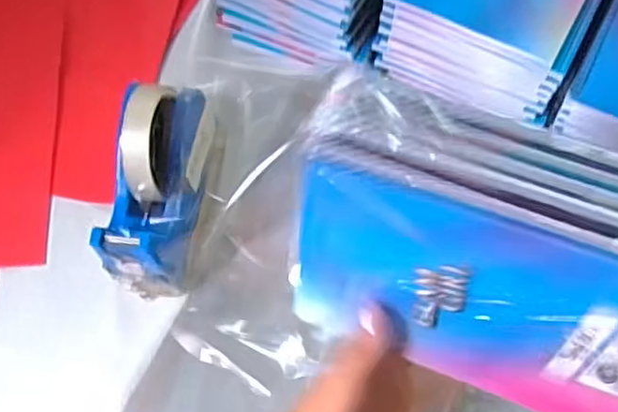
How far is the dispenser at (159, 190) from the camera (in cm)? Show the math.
Edges: (193, 88), (142, 297)
True size ≈ 17.1 cm
Size in pixels = √((193 - 142)² + (297 - 88)²) = 215 px
Focal length ≈ 630 px
Distance = focal length · true size / size in pixels = 630 · 17.1 / 215 = 50.1 cm
